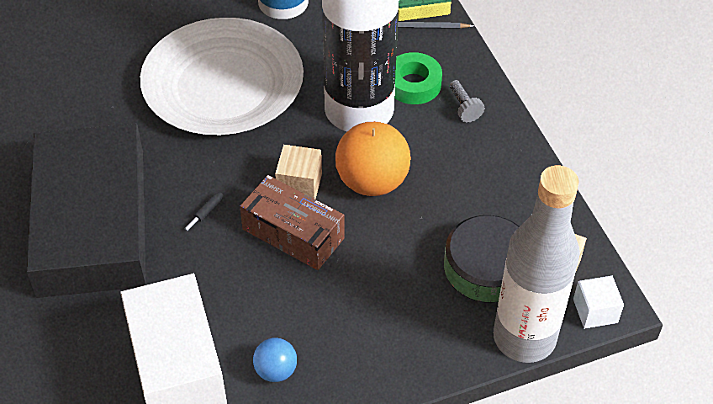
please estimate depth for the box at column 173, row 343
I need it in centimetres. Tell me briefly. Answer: The box at column 173, row 343 sits about 100.6cm away.
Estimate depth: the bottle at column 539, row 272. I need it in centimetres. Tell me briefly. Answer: 97.9cm from the camera.
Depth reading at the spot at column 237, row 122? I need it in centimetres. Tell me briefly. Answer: It's about 125.7cm away.
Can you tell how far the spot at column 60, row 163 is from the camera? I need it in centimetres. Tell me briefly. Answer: 117.6cm, roughly.
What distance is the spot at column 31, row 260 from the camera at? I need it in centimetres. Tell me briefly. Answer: Roughly 110.3cm from the viewpoint.
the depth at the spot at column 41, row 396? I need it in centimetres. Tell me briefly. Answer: Close to 106.5cm.
